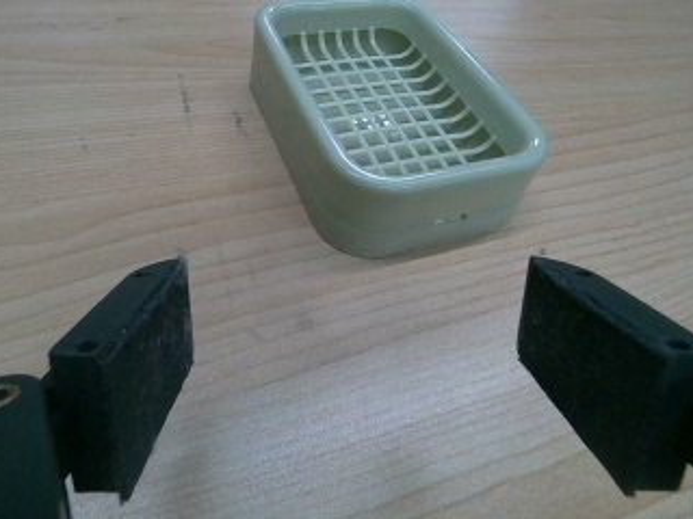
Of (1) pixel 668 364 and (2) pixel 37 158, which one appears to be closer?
(1) pixel 668 364

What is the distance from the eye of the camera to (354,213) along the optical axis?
15.8 centimetres

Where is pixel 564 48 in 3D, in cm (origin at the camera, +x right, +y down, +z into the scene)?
(12.9, -12.6, 29.0)

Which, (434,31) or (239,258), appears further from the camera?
(434,31)

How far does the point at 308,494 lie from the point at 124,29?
0.763 ft

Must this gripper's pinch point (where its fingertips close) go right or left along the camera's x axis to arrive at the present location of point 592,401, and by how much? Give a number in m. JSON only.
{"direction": "right", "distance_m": 0.041}

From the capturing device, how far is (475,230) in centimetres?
18.3

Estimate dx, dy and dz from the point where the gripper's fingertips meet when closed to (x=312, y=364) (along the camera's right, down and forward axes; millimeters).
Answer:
(-11, 24, 29)

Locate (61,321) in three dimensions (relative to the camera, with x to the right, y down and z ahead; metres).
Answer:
(-0.087, 0.019, 0.135)

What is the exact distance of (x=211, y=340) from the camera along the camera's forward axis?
0.141m

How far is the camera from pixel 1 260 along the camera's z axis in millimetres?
143

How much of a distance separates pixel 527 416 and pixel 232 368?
8.9 centimetres

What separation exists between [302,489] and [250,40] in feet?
0.707

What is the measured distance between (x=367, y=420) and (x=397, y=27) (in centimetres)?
18.1

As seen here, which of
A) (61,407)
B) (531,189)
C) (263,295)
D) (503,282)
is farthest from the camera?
(531,189)

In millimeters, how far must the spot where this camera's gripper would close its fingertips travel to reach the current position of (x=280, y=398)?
43

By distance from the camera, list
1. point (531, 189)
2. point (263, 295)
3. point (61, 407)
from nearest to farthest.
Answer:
point (61, 407)
point (263, 295)
point (531, 189)

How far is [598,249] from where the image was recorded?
193 millimetres

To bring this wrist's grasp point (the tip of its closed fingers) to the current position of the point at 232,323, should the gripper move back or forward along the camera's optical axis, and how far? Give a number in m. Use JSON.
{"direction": "forward", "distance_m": 0.032}

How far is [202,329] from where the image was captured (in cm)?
14.3

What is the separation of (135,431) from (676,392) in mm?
79

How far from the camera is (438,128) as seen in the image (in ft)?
0.637

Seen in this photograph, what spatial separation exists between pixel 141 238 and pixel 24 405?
108 mm

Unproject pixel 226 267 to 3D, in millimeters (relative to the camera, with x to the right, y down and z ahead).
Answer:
(-41, 3, 157)

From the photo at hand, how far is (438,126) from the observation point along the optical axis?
0.195 meters

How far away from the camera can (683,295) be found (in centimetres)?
18.6
